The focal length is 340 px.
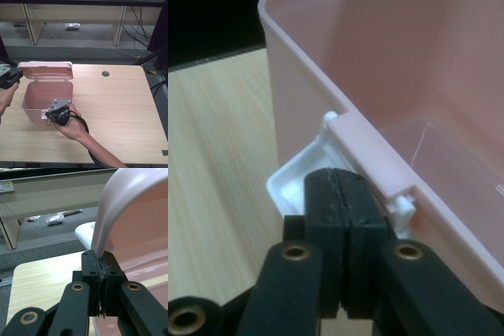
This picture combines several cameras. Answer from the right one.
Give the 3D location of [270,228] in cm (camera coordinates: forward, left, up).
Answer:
(22.0, 4.3, -4.0)

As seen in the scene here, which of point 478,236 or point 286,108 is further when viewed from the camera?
point 478,236

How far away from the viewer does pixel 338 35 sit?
194 millimetres

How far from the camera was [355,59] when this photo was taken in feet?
0.700

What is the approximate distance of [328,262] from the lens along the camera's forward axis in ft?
0.242

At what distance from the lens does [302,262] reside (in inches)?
2.54

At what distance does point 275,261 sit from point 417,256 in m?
0.028

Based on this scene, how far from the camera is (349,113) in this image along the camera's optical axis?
0.105 m

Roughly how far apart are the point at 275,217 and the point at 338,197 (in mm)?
152

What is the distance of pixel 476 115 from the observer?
10.45 inches

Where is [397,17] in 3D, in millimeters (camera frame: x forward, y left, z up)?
(210, -36, 89)

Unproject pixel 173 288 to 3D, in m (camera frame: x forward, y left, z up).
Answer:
(0.190, 0.095, -0.071)

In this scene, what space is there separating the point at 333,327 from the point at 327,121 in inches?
5.20

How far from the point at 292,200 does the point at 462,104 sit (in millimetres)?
211

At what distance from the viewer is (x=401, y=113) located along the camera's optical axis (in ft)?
0.925

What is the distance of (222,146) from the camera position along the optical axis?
26.2cm

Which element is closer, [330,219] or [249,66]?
[330,219]

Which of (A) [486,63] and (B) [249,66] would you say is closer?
(A) [486,63]

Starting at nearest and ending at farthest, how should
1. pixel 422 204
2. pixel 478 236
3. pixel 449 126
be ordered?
pixel 422 204, pixel 478 236, pixel 449 126

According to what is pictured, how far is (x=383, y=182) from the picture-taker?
0.287 feet

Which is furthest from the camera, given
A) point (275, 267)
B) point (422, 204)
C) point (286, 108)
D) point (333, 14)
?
point (333, 14)

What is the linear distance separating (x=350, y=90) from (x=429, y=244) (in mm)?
166
